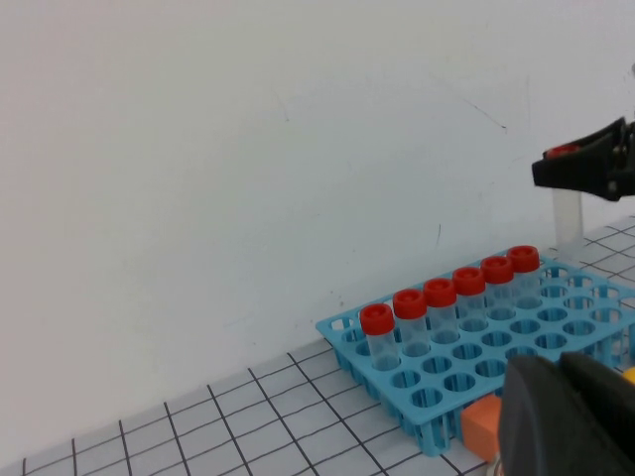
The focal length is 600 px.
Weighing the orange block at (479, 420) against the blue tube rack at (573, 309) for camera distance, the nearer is the orange block.
